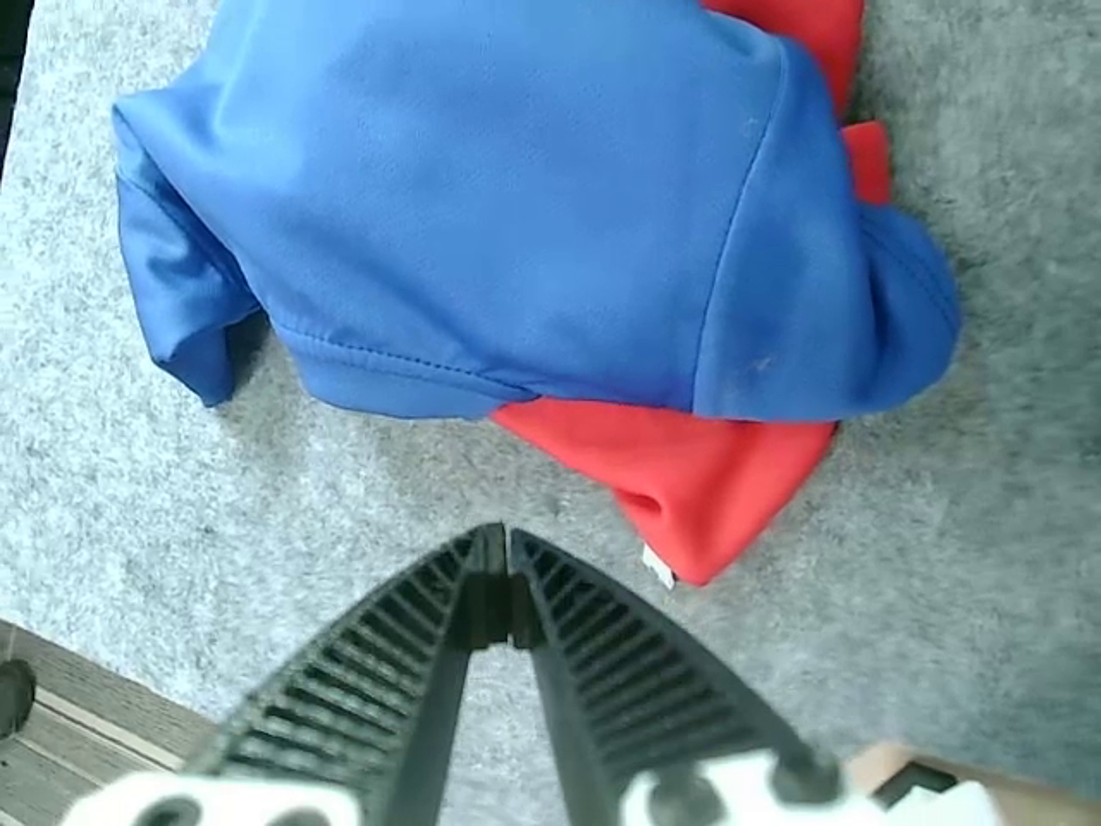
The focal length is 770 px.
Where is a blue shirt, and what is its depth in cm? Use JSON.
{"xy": [518, 207], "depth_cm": 20.5}
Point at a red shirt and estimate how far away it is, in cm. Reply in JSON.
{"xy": [731, 484], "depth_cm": 24.2}
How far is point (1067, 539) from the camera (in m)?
0.231
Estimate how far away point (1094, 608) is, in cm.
22.8
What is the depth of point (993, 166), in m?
0.238
